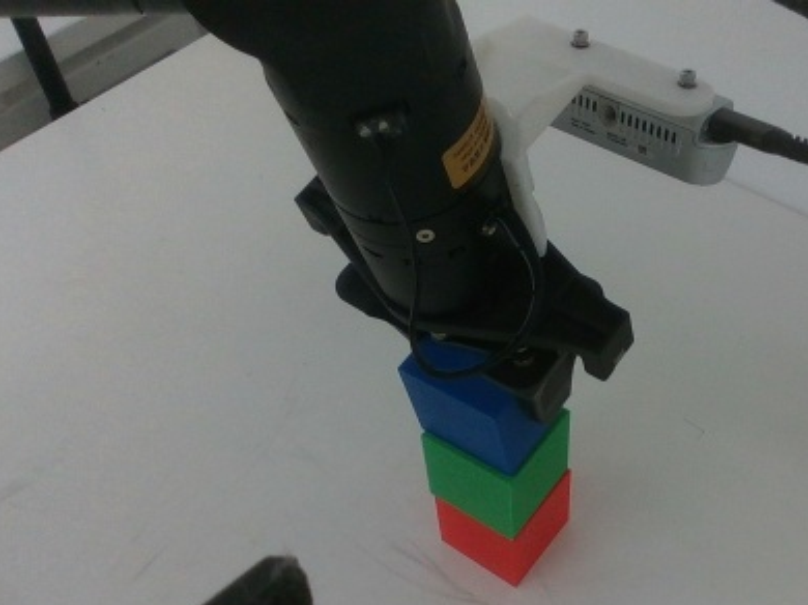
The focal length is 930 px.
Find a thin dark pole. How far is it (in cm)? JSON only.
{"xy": [38, 42], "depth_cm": 75.8}
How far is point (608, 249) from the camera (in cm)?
65.0
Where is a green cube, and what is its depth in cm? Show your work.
Position in the image: (498, 498)
Edge pixels: (432, 491), (567, 469)
Size in pixels = sqrt((567 - 432)^2 + (491 - 469)^2) = 137 px
Physical size: about 6.7 cm
Depth = focal length * physical size / size in pixels = 930 * 6.7 / 137 = 45.5 cm
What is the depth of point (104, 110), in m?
0.732
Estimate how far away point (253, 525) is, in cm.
50.3
